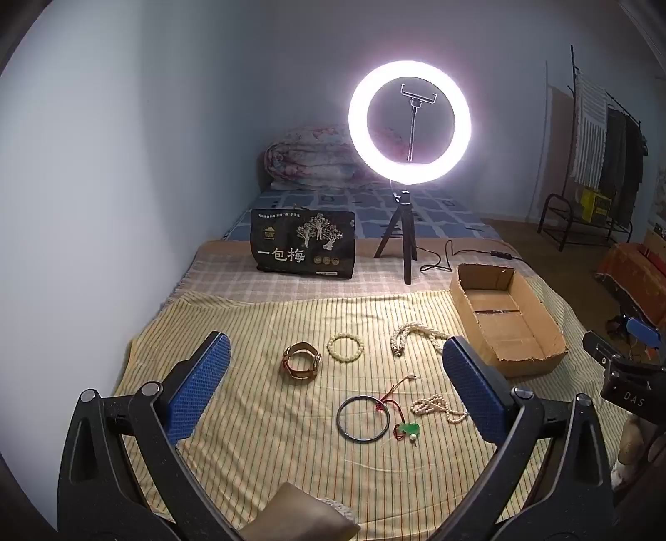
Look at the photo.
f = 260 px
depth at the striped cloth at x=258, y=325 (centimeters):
44.4
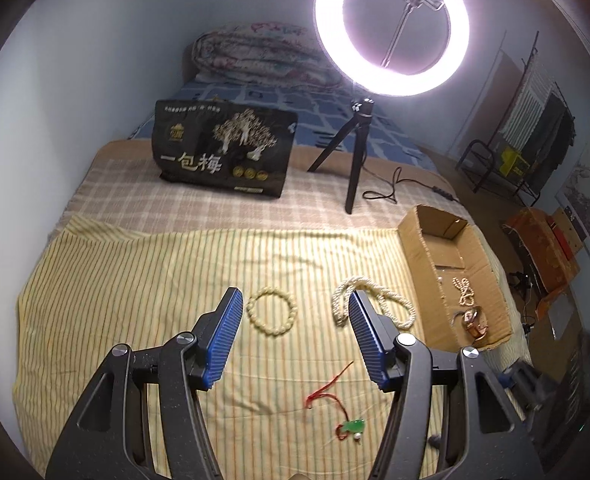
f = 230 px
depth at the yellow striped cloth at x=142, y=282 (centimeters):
24.5
